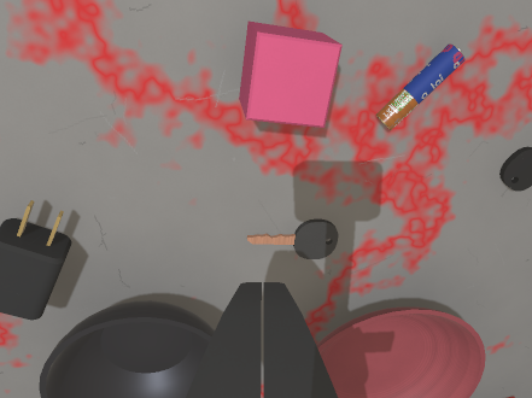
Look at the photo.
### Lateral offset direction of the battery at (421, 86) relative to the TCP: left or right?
right

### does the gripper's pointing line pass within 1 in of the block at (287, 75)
no

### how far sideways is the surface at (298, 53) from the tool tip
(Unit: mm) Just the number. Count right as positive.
14

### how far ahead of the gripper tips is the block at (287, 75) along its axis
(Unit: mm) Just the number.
62

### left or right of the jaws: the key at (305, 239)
right

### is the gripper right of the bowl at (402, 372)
no

